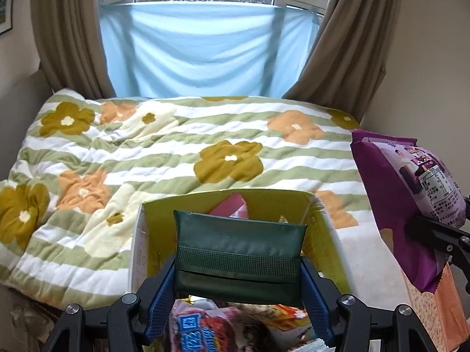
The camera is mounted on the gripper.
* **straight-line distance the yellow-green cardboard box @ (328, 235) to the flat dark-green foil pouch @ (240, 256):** 7.8 in
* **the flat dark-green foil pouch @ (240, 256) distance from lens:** 4.2 in
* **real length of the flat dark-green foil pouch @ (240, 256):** 2.6 in
